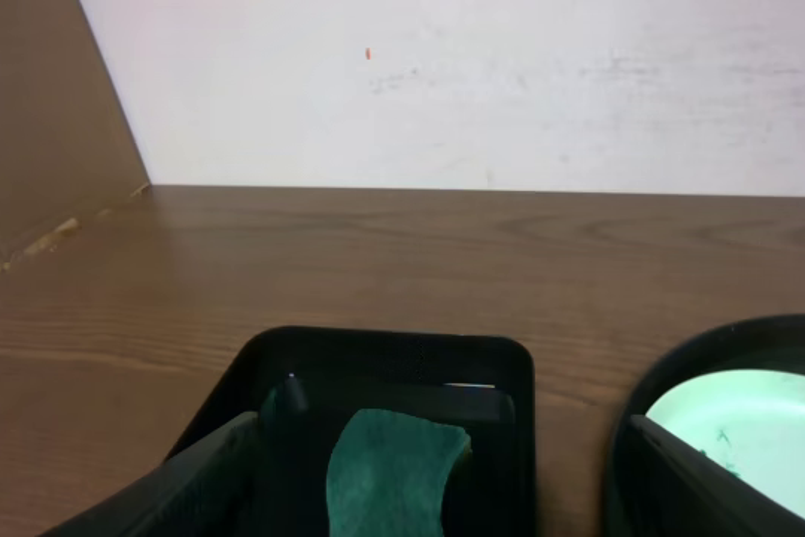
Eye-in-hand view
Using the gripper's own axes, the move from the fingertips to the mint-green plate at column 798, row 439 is 20cm to the right, 14cm down and 13cm forward.
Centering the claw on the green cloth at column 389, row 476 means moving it 3cm to the left and 13cm down.
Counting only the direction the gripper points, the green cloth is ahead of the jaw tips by 10cm.
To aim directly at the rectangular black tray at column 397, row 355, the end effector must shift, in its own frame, down.
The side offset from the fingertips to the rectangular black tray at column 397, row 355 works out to 3cm to the left.
